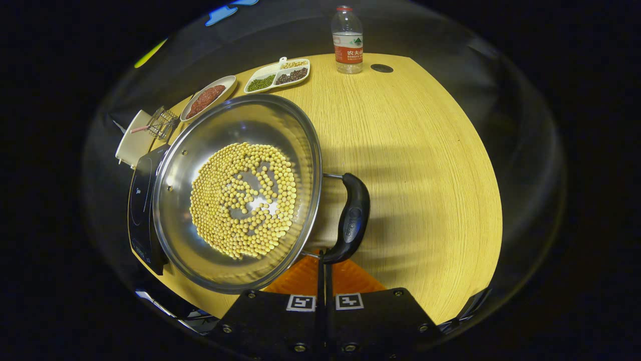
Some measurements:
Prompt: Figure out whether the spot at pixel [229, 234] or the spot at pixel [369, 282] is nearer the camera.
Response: the spot at pixel [369, 282]

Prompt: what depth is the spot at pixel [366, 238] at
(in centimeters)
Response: about 17.0cm

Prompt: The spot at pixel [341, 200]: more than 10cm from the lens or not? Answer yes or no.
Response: yes

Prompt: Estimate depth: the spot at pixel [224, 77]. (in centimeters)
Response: about 32.8cm

